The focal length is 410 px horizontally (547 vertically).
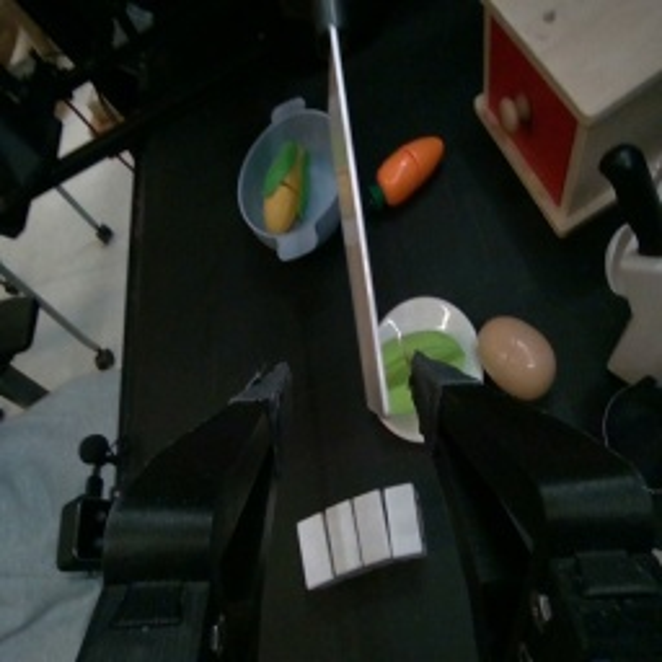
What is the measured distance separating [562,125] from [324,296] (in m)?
0.215

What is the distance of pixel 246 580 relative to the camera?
0.103m

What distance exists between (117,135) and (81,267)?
1293 millimetres

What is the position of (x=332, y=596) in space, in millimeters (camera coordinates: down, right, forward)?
(147, 1, 300)

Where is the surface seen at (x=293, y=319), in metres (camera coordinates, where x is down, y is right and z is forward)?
(-0.009, -0.036, 0.393)

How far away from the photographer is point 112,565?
70 millimetres

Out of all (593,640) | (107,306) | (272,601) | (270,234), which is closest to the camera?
(593,640)

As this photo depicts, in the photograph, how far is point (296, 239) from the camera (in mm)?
364

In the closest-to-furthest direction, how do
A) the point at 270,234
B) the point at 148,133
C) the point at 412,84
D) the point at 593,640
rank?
the point at 593,640, the point at 270,234, the point at 412,84, the point at 148,133

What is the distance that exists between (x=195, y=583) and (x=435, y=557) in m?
0.250

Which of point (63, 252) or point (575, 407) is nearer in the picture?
point (575, 407)

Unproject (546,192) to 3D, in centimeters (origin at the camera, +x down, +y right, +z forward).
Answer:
(-8.5, 17.6, 32.8)

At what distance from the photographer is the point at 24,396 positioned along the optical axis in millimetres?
794

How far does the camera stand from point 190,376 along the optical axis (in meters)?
0.416

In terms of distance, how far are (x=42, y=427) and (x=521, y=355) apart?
0.739 m

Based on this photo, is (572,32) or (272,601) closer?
(572,32)

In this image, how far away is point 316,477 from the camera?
331mm

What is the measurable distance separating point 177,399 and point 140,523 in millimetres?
362

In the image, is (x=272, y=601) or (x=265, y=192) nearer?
(x=272, y=601)

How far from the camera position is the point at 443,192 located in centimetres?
38.2

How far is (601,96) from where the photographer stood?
9.35 inches

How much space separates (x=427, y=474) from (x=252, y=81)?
0.457 m

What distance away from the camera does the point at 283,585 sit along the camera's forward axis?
0.311 meters
